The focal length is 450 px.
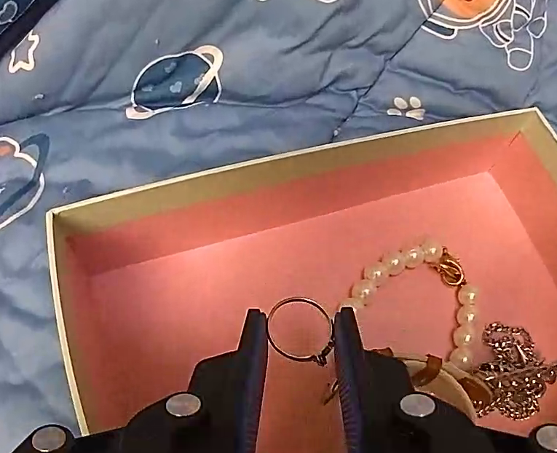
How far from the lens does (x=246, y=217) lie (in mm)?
164

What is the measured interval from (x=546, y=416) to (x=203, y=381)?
14.9 cm

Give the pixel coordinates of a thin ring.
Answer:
(298, 339)

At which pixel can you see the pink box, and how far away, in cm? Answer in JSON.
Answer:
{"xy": [232, 188], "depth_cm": 14.5}

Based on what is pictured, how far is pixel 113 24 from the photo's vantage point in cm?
17.5

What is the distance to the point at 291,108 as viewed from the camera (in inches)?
8.41

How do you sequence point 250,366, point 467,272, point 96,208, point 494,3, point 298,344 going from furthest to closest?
point 494,3 > point 467,272 > point 298,344 > point 96,208 > point 250,366

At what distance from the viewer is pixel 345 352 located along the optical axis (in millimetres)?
100

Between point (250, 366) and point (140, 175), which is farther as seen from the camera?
point (140, 175)

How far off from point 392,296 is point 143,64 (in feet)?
0.50

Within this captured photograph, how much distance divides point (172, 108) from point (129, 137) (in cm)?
2.6

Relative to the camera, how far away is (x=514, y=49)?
0.718 feet

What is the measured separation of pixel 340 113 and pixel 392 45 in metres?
0.05

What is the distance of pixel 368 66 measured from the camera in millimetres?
217

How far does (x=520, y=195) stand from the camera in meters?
0.19

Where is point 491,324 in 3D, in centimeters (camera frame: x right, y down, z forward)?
(8.9, 4.2, 17.0)

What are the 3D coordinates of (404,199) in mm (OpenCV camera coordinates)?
(56, -12, 194)

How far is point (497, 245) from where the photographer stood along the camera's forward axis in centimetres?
19.0

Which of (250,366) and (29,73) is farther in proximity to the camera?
(29,73)
